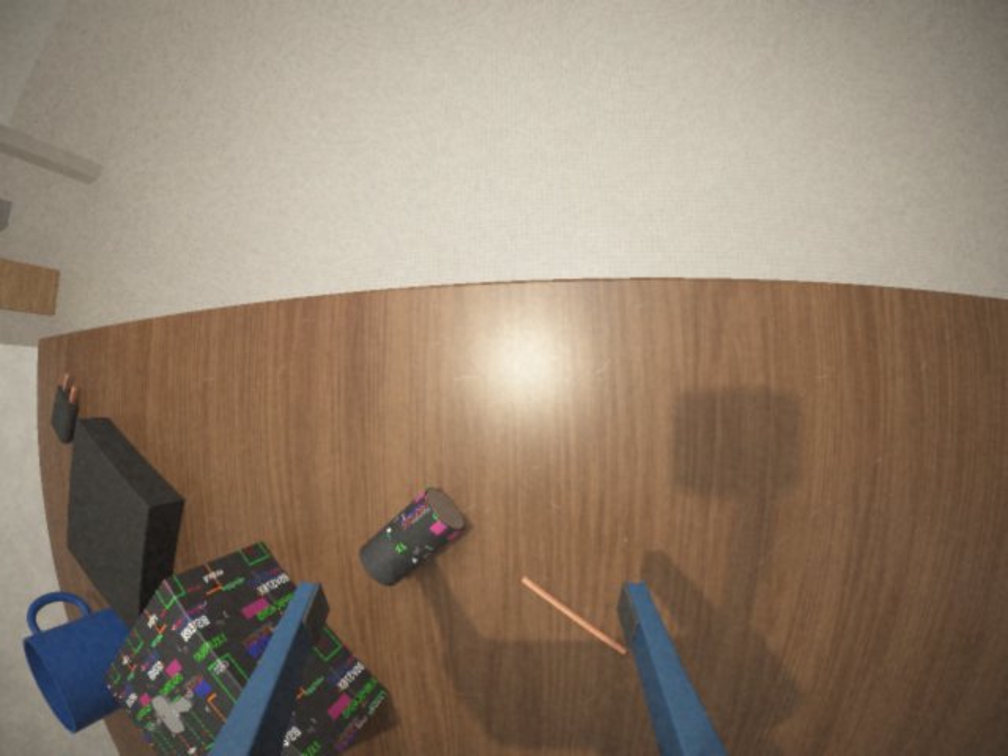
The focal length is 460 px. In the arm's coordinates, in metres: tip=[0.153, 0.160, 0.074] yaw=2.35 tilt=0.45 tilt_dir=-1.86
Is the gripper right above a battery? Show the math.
Battery: at (411, 537)
Where the gripper would land: (510, 540)
Offset right in the picture ≈ -0.041 m
Offset up in the picture ≈ 0.007 m
Picture right, in the arm's axes = (cos(yaw), sin(yaw)) = (cos(2.35), sin(2.35)) = (-0.703, 0.711)
Picture up, in the arm's axes = (-sin(yaw), cos(yaw)) = (-0.711, -0.703)
Move = offset right * picture right + offset up * picture up = -0.041 * (-0.703, 0.711) + 0.007 * (-0.711, -0.703) = (0.024, -0.034) m
Goal = tip + move = (0.153, 0.160) + (0.024, -0.034) = (0.177, 0.126) m
Length of the move = sqrt(0.024^2 + (-0.034)^2) = 0.042 m
Lined up (within 0.02 m)? 0.042 >= 0.02, so no
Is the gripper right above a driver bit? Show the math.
Driver bit: at (572, 615)
Where the gripper would land: (510, 540)
Offset right in the picture ≈ 0.031 m
Offset up in the picture ≈ -0.038 m
Picture right, in the arm's axes = (cos(yaw), sin(yaw)) = (cos(2.35), sin(2.35)) = (-0.703, 0.711)
Picture up, in the arm's axes = (-sin(yaw), cos(yaw)) = (-0.711, -0.703)
Move = offset right * picture right + offset up * picture up = 0.031 * (-0.703, 0.711) + (-0.038) * (-0.711, -0.703) = (0.005, 0.049) m
Goal = tip + move = (0.153, 0.160) + (0.005, 0.049) = (0.158, 0.209) m
Length of the move = sqrt(0.005^2 + 0.049^2) = 0.049 m
Lined up (within 0.02 m)? 0.049 >= 0.02, so no
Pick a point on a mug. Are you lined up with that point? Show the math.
Mug: at (84, 657)
Where the gripper would land: (510, 540)
Offset right in the picture ≈ -0.341 m
Offset up in the picture ≈ -0.143 m
Picture right, in the arm's axes = (cos(yaw), sin(yaw)) = (cos(2.35), sin(2.35)) = (-0.703, 0.711)
Picture up, in the arm's axes = (-sin(yaw), cos(yaw)) = (-0.711, -0.703)
Move = offset right * picture right + offset up * picture up = -0.341 * (-0.703, 0.711) + (-0.143) * (-0.711, -0.703) = (0.341, -0.142) m
Goal = tip + move = (0.153, 0.160) + (0.341, -0.142) = (0.494, 0.018) m
Length of the move = sqrt(0.341^2 + (-0.142)^2) = 0.369 m
Lined up (within 0.02 m)? 0.369 >= 0.02, so no
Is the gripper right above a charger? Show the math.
Charger: at (65, 411)
Where the gripper would land: (510, 540)
Offset right in the picture ≈ -0.413 m
Offset up in the picture ≈ 0.057 m
Picture right, in the arm's axes = (cos(yaw), sin(yaw)) = (cos(2.35), sin(2.35)) = (-0.703, 0.711)
Picture up, in the arm's axes = (-sin(yaw), cos(yaw)) = (-0.711, -0.703)
Move = offset right * picture right + offset up * picture up = -0.413 * (-0.703, 0.711) + 0.057 * (-0.711, -0.703) = (0.250, -0.334) m
Goal = tip + move = (0.153, 0.160) + (0.250, -0.334) = (0.403, -0.174) m
Length of the move = sqrt(0.250^2 + (-0.334)^2) = 0.417 m
Lined up (within 0.02 m)? 0.417 >= 0.02, so no
